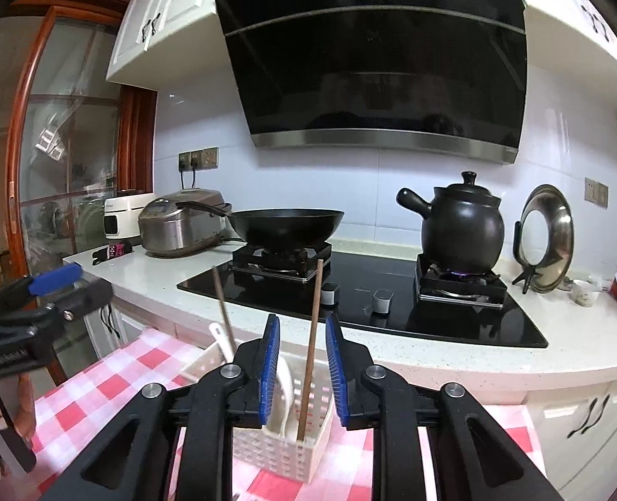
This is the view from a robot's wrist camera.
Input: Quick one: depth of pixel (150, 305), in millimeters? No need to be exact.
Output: Roughly 493 millimetres.
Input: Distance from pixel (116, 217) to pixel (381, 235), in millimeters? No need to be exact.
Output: Roughly 1069 millimetres.
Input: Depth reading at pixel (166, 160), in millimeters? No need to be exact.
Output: Roughly 1151 millimetres.
